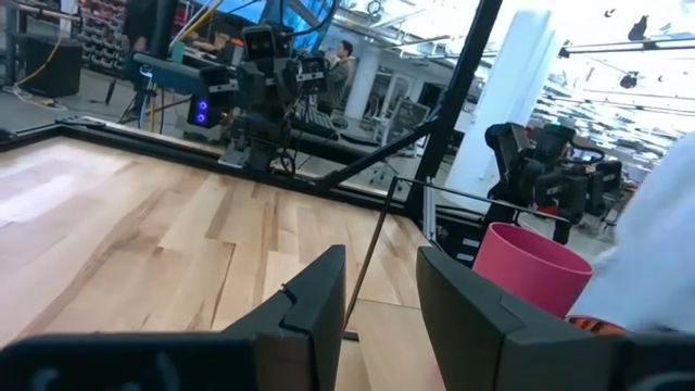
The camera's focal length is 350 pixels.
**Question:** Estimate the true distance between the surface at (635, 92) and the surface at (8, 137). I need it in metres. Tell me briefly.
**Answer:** 5.89 meters or so.

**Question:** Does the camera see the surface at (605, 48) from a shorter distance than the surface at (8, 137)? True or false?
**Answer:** False

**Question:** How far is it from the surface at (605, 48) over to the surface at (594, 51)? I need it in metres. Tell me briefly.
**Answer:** 0.12 meters or so.

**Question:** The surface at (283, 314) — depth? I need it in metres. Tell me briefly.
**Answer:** Roughly 0.06 meters from the viewpoint.

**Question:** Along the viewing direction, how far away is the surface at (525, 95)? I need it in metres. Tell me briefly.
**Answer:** 4.40 meters, roughly.

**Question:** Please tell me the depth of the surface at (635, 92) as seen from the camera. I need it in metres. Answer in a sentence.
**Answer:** I'd estimate 4.47 meters.

